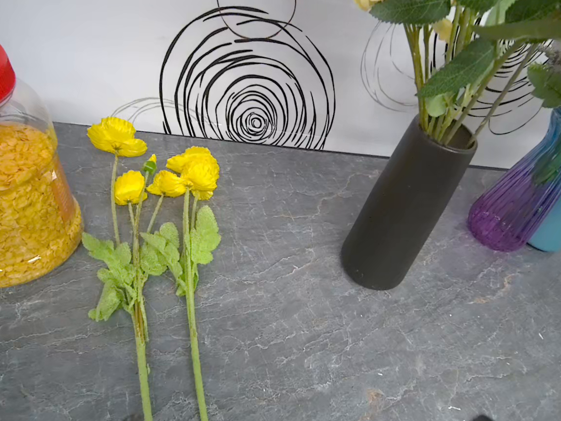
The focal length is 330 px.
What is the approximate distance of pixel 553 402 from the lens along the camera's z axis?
371mm

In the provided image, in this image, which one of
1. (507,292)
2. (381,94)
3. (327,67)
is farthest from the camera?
(381,94)

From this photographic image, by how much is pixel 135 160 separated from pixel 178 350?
302mm

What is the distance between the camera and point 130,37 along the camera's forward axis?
0.542 meters

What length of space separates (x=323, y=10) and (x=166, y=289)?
459mm

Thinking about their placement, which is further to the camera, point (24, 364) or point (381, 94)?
point (381, 94)

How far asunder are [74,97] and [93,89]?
34mm

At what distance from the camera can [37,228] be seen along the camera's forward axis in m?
0.345

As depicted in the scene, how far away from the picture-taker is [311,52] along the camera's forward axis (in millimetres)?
582

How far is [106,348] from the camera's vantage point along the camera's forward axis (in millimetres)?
338

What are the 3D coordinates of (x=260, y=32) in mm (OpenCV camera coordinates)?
(-28, -264, 556)

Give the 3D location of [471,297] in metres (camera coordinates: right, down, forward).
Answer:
(0.290, 0.123, 0.466)

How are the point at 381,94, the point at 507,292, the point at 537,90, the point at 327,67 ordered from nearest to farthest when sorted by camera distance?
the point at 537,90, the point at 507,292, the point at 327,67, the point at 381,94

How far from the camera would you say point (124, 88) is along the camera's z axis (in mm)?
582

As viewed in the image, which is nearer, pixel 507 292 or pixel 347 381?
pixel 347 381

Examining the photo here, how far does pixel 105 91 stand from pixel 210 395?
487mm

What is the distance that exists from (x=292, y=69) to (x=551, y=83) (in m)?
0.383

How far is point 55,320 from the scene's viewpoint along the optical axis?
13.79 inches

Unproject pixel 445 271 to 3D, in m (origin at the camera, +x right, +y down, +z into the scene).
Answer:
(0.262, 0.091, 0.492)

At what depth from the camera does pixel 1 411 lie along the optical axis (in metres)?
0.289

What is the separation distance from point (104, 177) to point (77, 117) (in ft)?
0.536

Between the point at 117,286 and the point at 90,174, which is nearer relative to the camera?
the point at 117,286

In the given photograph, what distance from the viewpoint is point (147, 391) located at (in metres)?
0.302
